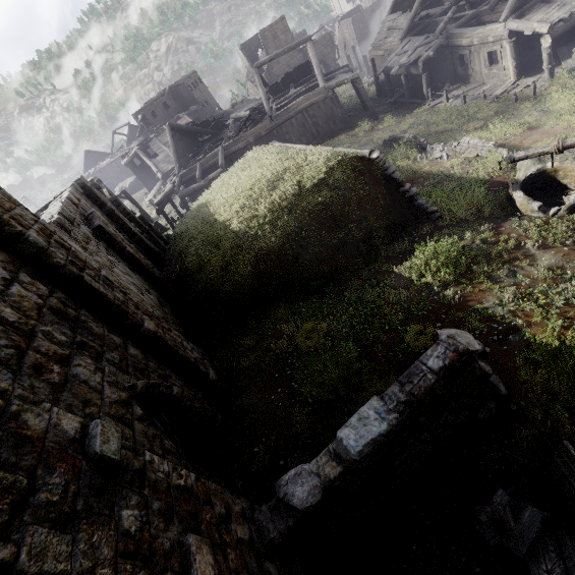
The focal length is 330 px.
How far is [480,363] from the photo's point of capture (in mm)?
4866

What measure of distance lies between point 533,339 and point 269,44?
1925 inches

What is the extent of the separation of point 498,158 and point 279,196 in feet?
28.3

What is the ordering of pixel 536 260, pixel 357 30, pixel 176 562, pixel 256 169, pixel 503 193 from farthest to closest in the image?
pixel 357 30 > pixel 256 169 > pixel 503 193 > pixel 536 260 > pixel 176 562

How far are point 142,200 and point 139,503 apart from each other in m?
48.1

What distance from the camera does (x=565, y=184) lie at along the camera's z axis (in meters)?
9.66

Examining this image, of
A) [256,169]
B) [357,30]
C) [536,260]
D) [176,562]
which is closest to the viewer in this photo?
[176,562]

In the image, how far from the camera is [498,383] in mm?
5472

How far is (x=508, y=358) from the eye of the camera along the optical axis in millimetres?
6225

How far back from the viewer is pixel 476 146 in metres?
13.4

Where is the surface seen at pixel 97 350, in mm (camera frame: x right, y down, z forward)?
(-2735, 907, 4855)

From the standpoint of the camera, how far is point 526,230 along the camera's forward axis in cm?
889

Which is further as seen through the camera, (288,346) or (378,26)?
(378,26)

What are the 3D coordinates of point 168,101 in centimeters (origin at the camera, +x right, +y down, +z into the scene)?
(-1689, -2667, 4711)

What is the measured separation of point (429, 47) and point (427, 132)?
9143 millimetres

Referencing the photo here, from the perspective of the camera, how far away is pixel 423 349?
23.2ft

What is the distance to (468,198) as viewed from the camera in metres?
10.5

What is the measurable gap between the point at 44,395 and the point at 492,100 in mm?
23847

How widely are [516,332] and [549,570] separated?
4.11m

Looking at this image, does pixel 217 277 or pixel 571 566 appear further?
pixel 217 277

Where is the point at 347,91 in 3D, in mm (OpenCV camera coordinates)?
(7245, -23441, 38234)

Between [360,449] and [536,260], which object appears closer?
[360,449]

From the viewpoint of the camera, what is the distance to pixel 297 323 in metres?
8.77
